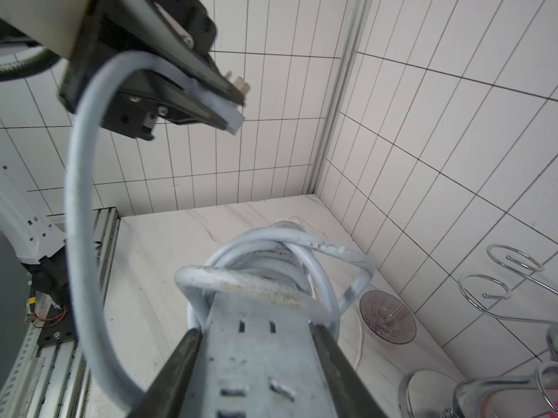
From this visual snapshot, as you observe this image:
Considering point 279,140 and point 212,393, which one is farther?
point 279,140

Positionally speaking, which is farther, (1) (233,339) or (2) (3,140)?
(2) (3,140)

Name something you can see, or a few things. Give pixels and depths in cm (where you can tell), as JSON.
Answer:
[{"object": "power strip", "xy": [258, 365], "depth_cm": 7.0}, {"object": "cord", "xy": [75, 224]}, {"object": "clear bowl", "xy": [386, 320]}]

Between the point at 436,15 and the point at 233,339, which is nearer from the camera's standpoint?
the point at 233,339

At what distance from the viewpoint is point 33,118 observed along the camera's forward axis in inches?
19.88

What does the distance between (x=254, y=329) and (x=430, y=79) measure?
63.1cm

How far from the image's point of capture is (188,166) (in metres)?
0.735

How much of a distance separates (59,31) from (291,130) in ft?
2.399

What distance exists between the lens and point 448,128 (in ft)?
1.671

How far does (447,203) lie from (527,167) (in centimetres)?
13.1

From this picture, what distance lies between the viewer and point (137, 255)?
1.965 feet

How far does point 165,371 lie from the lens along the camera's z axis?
69mm

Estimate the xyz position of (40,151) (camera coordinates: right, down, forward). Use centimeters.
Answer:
(-62.0, -14.1, 54.6)

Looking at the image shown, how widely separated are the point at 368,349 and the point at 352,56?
72.9 centimetres

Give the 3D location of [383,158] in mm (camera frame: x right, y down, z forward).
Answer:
(275, -126, 662)

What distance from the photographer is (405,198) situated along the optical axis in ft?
2.013

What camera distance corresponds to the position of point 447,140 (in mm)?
513

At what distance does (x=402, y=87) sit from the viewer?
59.1 cm
